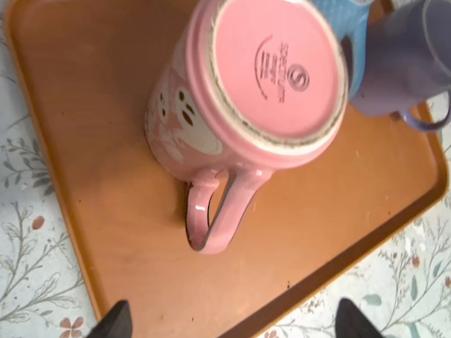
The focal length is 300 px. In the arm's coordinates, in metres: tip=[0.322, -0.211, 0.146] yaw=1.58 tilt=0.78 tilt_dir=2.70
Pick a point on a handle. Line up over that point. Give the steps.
Handle: pixel (210, 239)
Going straight down, the gripper lands at: (157, 265)
Gap right in the image ≈ 0.017 m
Gap up in the image ≈ 0.018 m
Image right, in the arm's axes = (cos(yaw), sin(yaw)) = (cos(1.58), sin(1.58)) = (-0.009, 1.000)
Image up, in the arm's axes = (-sin(yaw), cos(yaw)) = (-1.000, -0.009)
Move = gap right × image right + gap up × image up = 0.017 × (-0.009, 1.000) + 0.018 × (-1.000, -0.009) = (-0.018, 0.017) m
New position = tip + move = (0.322, -0.211) + (-0.018, 0.017) = (0.304, -0.194) m
Length of the move = √((-0.018)² + 0.017²) = 0.025 m
Lined up to begin with (within 0.02 m)? 0.025 ≥ 0.02, so no
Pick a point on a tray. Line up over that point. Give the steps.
Tray: pixel (92, 30)
Going straight down, the gripper lands at: (157, 265)
Gap right in the image ≈ -0.055 m
Gap up in the image ≈ 0.154 m
Image right, in the arm's axes = (cos(yaw), sin(yaw)) = (cos(1.58), sin(1.58)) = (-0.009, 1.000)
Image up, in the arm's axes = (-sin(yaw), cos(yaw)) = (-1.000, -0.009)
Move = gap right × image right + gap up × image up = -0.055 × (-0.009, 1.000) + 0.154 × (-1.000, -0.009) = (-0.154, -0.056) m
New position = tip + move = (0.322, -0.211) + (-0.154, -0.056) = (0.168, -0.267) m
Length of the move = √((-0.154)² + (-0.056)²) = 0.164 m
Lined up to begin with (within 0.02 m)? 0.164 ≥ 0.02, so no
